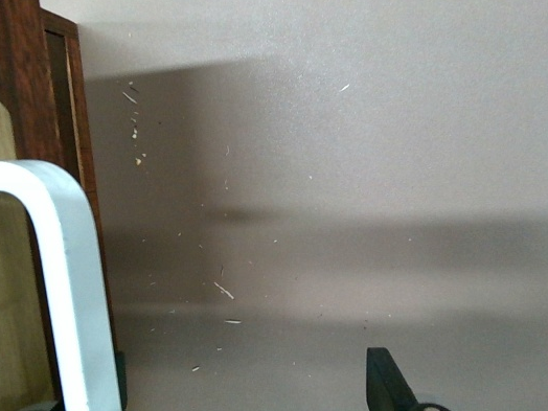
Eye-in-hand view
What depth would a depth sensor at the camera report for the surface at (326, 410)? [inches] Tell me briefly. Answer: Estimated at 10.7 inches.
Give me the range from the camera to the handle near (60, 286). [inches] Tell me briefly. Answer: It's roughly 3.9 inches from the lens.
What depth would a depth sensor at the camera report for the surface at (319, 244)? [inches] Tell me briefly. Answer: It's about 10.1 inches away.
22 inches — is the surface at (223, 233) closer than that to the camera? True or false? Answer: True
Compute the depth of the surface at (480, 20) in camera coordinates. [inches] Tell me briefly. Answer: That's 8.5 inches.
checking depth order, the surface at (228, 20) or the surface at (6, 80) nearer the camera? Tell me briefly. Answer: I'd say the surface at (6, 80).
